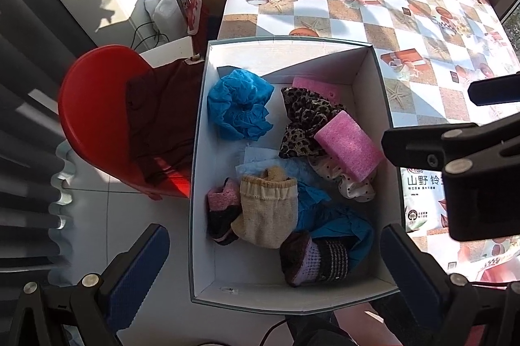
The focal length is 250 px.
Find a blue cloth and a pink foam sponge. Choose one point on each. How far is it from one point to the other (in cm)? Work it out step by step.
Blue cloth: pixel (238, 99), depth ≈ 29.0 cm
Pink foam sponge: pixel (326, 90), depth ≈ 33.7 cm
Offset across the image ≈ 11.8 cm
Depth offset = 33.7 - 29.0 = 4.7 cm
Total distance = √(offset across the image² + depth offset²) = √(11.8² + 4.7²) = 12.7 cm
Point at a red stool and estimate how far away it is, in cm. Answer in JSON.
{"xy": [92, 92], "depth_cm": 44.7}
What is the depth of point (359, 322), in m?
0.699
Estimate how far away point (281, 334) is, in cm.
71.5
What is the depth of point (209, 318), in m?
0.732
